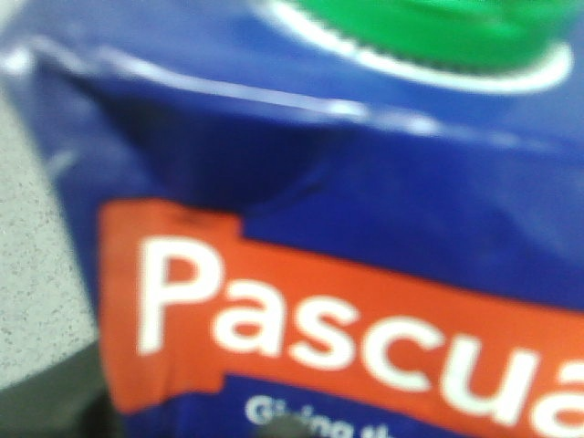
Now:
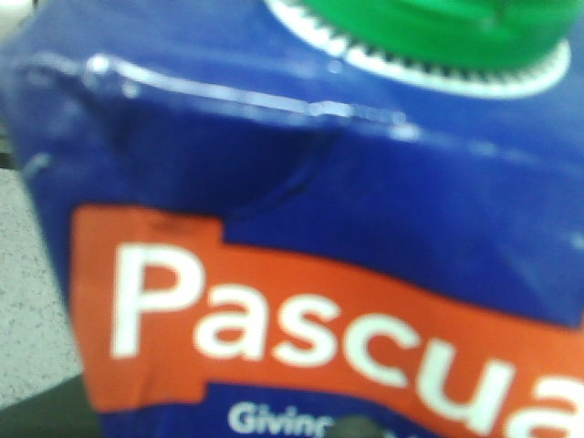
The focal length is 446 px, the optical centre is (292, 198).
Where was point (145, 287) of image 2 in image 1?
moved
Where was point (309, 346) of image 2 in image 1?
moved
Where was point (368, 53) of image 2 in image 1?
moved
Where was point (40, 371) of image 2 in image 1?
hidden
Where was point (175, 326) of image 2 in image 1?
moved
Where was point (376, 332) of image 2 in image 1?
moved
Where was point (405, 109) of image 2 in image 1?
moved
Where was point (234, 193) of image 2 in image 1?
moved
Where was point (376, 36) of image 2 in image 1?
moved
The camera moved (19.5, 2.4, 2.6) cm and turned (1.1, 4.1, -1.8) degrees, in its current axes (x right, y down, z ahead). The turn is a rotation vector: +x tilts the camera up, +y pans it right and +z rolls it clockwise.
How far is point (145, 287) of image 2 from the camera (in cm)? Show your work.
In image 1: it moved, so can't triangulate
Depth by eye ≈ 6.8 cm
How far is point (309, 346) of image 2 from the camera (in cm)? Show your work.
In image 1: it moved, so can't triangulate
Depth by eye ≈ 7.2 cm
